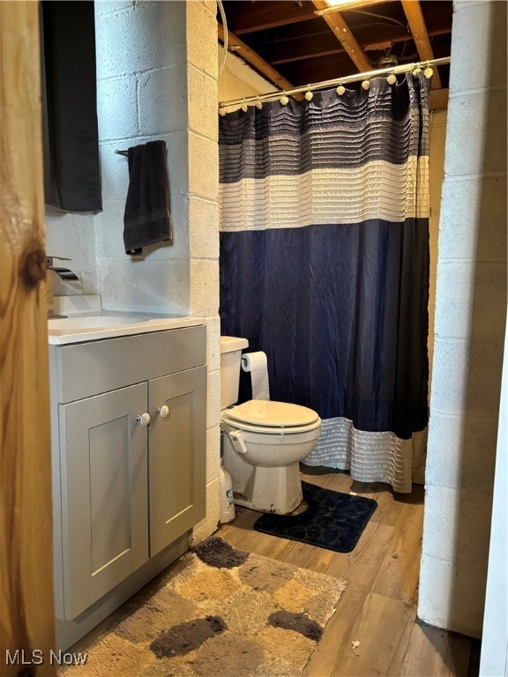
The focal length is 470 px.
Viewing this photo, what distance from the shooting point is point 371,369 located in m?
2.38

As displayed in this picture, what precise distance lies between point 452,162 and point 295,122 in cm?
135

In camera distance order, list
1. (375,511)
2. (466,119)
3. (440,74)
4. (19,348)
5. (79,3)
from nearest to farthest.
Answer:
(19,348) → (466,119) → (79,3) → (375,511) → (440,74)

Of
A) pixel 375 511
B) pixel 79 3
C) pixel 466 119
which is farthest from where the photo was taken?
pixel 375 511

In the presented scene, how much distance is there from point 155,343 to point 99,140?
0.92 m

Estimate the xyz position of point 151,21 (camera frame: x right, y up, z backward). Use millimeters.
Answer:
(-373, 1152, -1702)

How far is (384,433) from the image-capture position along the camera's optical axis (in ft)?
7.88

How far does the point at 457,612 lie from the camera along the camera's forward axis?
1412 millimetres

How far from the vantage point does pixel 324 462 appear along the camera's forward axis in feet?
8.60

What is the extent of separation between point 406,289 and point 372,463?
90 cm

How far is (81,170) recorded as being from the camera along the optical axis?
182 cm

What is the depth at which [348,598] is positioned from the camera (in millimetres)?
1575

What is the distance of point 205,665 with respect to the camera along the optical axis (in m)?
1.28

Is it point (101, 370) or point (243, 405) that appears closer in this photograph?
point (101, 370)

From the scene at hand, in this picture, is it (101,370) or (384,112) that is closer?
(101,370)

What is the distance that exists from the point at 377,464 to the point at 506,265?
1422 millimetres

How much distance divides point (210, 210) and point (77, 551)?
1273mm

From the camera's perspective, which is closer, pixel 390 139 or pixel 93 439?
pixel 93 439

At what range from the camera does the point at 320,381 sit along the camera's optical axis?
2.56 m

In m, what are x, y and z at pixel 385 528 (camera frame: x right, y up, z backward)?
(0.57, -0.82, -2.03)

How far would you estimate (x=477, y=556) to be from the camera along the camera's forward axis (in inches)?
53.9

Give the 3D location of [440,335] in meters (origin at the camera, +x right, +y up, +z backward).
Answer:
(0.55, 0.01, -1.37)

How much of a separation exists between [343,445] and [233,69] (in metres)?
2.19
